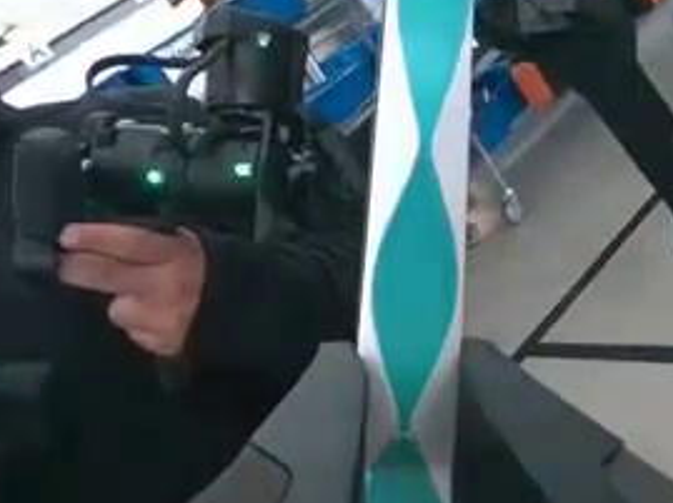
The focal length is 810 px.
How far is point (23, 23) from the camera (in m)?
3.334
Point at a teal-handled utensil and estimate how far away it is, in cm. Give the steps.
Location: (414, 108)
Edge pixels: (373, 155), (465, 159)
Size in the image = √((465 − 373)² + (159 − 155)²) = 92 px
Physical size ≈ 1.1 cm
Distance from the camera = focal length × physical size ÷ size in the image = 810 × 1.1 ÷ 92 = 9.7 cm
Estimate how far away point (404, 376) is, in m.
0.099
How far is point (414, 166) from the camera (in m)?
0.100
